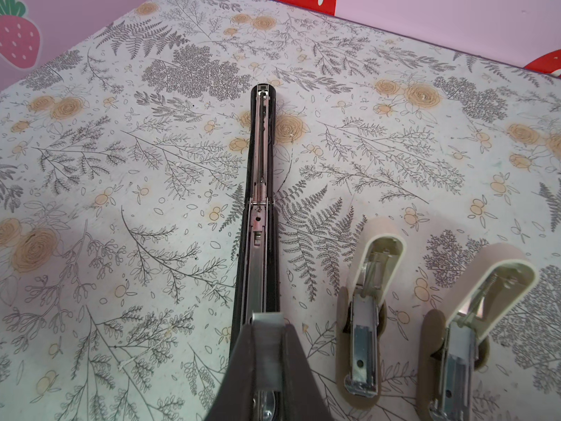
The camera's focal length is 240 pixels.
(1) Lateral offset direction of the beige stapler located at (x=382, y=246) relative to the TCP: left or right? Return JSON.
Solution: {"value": "right"}
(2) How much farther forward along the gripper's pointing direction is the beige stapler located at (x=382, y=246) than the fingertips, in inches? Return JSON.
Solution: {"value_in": 2}
